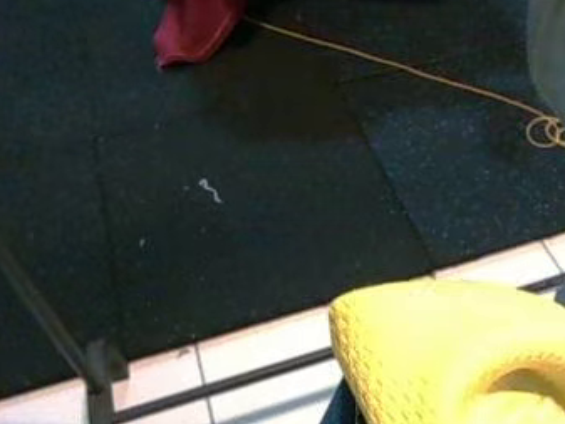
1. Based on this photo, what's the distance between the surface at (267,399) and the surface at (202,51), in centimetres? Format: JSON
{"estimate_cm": 73}
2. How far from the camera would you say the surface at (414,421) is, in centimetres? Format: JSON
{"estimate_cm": 7}
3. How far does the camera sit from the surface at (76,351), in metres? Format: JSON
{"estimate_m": 0.71}
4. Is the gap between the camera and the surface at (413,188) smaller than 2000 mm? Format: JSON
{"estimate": true}
